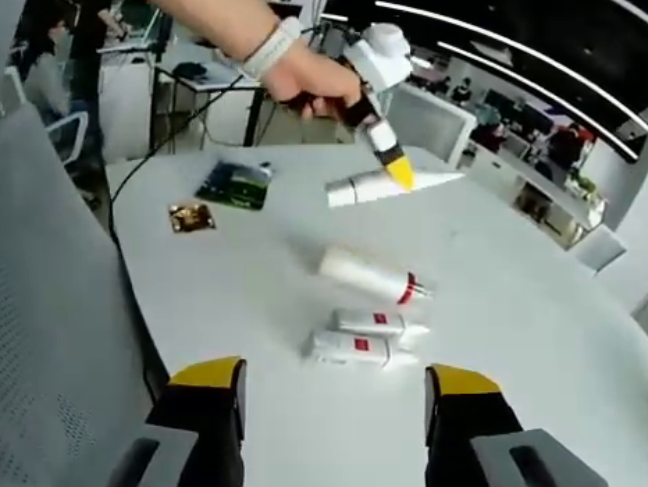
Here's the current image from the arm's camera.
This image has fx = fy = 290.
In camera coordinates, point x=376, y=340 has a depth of 29.4 centimetres.
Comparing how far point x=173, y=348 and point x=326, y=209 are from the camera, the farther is point x=326, y=209.
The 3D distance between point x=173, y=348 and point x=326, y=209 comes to 35.7 centimetres.
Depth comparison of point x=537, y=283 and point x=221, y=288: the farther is point x=537, y=283.
